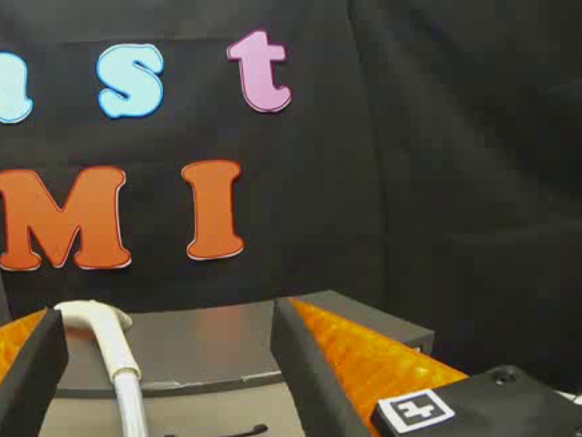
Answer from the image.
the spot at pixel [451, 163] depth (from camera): 121 cm
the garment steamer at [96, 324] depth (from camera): 53 cm
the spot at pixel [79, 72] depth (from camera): 107 cm
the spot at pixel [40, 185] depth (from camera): 103 cm
